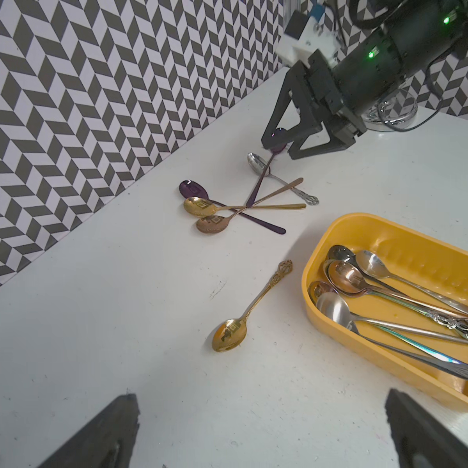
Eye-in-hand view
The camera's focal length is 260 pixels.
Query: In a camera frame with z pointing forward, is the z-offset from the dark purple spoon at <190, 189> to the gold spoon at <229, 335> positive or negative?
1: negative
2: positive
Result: 1: negative
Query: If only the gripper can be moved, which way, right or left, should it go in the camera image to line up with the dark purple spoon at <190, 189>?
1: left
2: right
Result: 1: left
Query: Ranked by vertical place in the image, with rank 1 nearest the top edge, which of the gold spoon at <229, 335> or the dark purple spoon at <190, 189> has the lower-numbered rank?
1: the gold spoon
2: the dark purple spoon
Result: 2: the dark purple spoon
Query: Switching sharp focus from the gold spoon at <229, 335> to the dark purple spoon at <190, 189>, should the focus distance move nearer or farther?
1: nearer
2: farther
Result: 2: farther
